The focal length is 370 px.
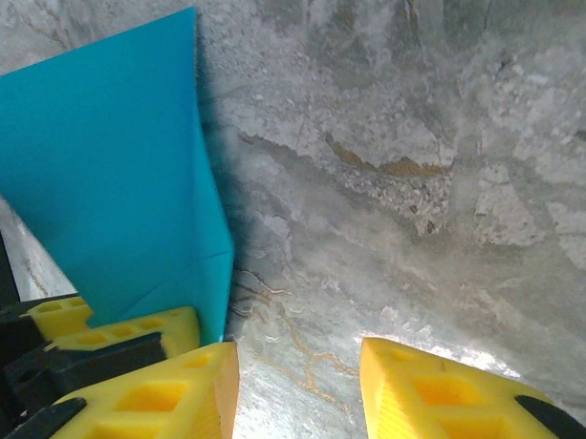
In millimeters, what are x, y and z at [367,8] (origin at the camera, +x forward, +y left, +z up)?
(102, -21, 59)

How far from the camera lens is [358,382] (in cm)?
12.8

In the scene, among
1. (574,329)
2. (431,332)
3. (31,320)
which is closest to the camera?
(574,329)

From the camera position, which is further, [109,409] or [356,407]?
[356,407]

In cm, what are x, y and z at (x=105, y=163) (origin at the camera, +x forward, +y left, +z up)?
(15.0, 7.5, 2.3)

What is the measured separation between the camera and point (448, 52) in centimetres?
9.1

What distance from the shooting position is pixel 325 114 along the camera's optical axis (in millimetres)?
117

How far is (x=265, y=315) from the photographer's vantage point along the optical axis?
6.04 inches

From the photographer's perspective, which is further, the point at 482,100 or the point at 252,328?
the point at 252,328

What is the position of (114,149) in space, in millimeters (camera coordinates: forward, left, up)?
(150, 72, 28)

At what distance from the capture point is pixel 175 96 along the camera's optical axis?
15.5cm

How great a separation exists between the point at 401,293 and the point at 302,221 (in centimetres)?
4.1

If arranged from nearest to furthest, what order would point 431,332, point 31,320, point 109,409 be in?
point 109,409 → point 431,332 → point 31,320

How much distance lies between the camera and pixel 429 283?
0.344 feet

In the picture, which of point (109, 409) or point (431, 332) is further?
point (431, 332)

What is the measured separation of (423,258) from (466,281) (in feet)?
0.041

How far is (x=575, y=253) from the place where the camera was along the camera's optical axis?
3.20 inches

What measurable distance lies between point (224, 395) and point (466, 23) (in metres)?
0.101

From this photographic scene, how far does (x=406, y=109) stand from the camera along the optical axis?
0.328 ft

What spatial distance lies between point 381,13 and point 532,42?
3.9 centimetres

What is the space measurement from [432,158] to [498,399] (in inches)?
2.31

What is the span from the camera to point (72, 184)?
14.7 cm
